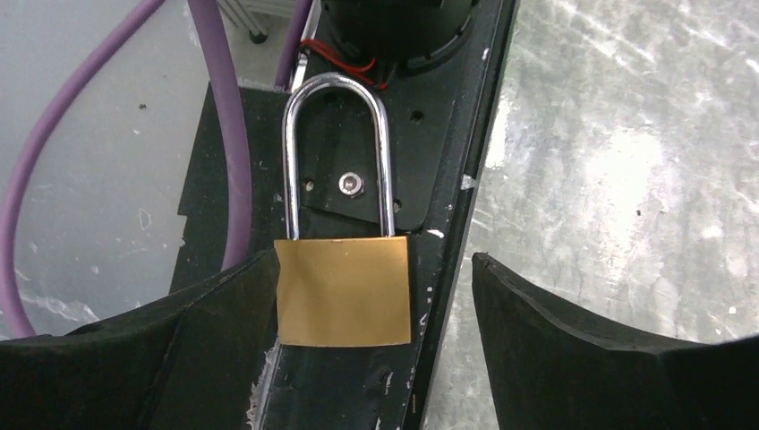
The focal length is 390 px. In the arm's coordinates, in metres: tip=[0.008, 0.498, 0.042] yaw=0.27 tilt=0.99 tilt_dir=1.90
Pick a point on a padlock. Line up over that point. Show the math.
Padlock: at (344, 300)
Going straight down, the gripper lands at: (374, 261)
Offset right in the image ≈ -0.013 m
Offset up in the image ≈ -0.016 m
Image right, in the arm's axes = (cos(yaw), sin(yaw)) = (cos(0.27), sin(0.27)) = (0.964, 0.267)
Image up, in the arm's axes = (-sin(yaw), cos(yaw)) = (-0.267, 0.964)
Move = offset right · image right + offset up · image up = -0.013 · (0.964, 0.267) + (-0.016) · (-0.267, 0.964) = (-0.008, -0.019) m
Target = tip + move = (0.008, 0.498) + (-0.008, -0.019) = (0.000, 0.479) m
Distance to move = √((-0.008)² + (-0.019)²) = 0.021 m
Lined up before moving (within 0.02 m)? 0.021 ≥ 0.02, so no
